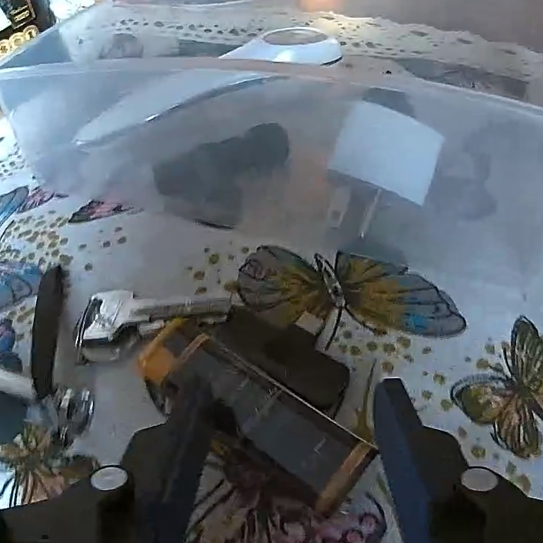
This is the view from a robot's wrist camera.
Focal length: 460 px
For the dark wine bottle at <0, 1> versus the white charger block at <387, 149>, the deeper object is the dark wine bottle.
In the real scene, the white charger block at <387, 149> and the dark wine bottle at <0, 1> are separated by 30.3 cm, point to point.
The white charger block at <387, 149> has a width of 2.9 cm.
